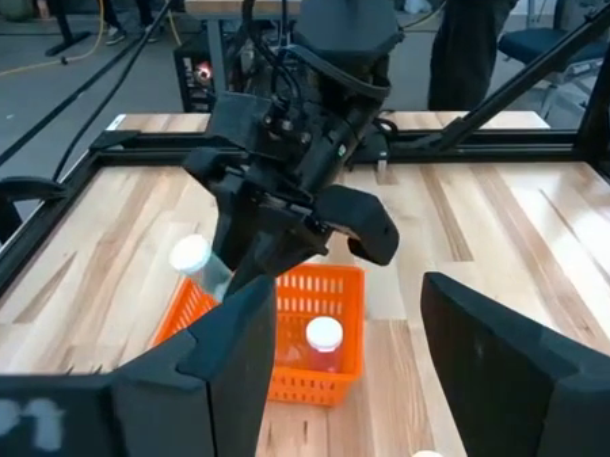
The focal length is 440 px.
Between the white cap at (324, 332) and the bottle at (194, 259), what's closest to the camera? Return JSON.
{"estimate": "bottle"}
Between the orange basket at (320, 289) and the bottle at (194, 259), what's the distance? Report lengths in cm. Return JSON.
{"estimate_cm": 15.0}
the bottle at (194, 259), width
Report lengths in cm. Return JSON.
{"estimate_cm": 2.2}
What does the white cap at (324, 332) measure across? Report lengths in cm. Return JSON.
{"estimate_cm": 2.6}
